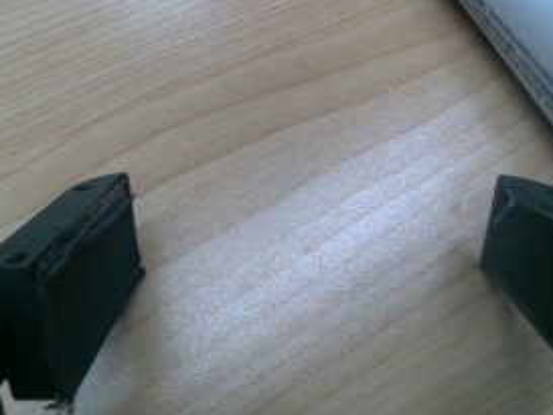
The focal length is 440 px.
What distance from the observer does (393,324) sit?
0.10 meters

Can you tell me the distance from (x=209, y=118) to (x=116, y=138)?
25 millimetres

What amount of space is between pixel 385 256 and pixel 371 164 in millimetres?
25

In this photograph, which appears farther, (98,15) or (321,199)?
(98,15)

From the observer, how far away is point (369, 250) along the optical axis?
104 millimetres

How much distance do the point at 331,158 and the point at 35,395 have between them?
0.08 meters

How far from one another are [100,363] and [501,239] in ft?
0.28

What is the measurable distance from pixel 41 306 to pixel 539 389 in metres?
0.10

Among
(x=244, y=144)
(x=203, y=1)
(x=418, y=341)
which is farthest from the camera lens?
(x=203, y=1)

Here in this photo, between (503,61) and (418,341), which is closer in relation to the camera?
(418,341)

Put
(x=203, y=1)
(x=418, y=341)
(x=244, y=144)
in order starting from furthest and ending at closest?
1. (x=203, y=1)
2. (x=244, y=144)
3. (x=418, y=341)

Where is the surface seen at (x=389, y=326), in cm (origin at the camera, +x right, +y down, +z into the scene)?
(2.5, 2.6, 9.7)

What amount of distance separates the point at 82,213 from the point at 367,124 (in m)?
0.08

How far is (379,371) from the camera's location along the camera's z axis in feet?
0.30

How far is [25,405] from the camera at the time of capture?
0.09 m

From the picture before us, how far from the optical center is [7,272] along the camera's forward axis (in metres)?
0.06

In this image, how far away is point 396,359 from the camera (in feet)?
0.31

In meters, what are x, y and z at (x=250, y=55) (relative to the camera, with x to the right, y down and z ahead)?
(-0.008, -0.045, 0.129)

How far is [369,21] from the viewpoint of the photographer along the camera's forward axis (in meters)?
0.14

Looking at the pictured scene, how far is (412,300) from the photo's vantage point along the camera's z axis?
99 mm

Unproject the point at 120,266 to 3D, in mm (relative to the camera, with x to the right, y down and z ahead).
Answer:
(-30, 11, 84)

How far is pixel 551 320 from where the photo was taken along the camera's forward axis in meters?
0.07

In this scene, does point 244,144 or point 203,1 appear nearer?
point 244,144
